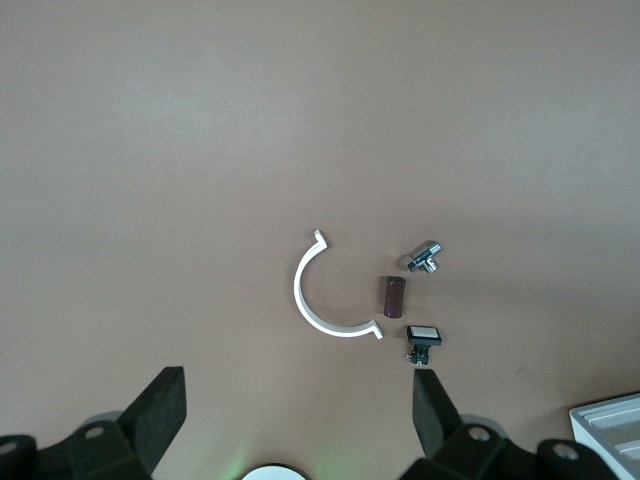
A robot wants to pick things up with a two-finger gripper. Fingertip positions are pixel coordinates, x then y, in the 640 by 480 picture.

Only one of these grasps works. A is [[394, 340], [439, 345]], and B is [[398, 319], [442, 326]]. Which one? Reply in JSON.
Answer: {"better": "A", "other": "slips"}

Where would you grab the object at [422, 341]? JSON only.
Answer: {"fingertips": [[397, 337], [445, 338]]}

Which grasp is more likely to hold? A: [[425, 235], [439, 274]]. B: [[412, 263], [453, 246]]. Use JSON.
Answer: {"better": "A", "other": "finger_hits_object"}

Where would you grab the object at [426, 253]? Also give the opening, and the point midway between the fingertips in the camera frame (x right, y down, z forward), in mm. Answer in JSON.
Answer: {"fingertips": [[415, 244], [434, 274]], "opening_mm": 58, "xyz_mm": [158, 24, 603]}

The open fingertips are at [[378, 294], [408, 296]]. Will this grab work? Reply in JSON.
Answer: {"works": true}

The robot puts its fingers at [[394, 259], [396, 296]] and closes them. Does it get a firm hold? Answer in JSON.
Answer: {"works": false, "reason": "finger_hits_object"}

